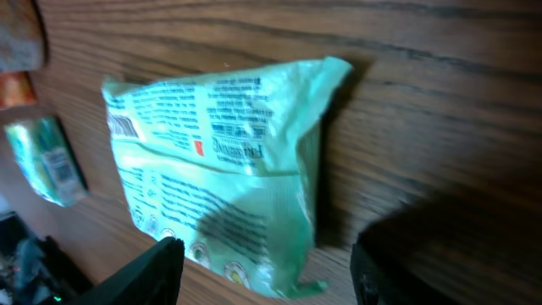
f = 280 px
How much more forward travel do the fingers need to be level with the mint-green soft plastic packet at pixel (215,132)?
1.6 centimeters.

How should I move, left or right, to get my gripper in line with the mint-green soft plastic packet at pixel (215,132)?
Left.

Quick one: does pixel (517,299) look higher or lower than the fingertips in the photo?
Lower.

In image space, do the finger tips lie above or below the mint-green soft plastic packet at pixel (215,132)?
Below.

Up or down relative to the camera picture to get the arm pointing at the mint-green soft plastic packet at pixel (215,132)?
Up.

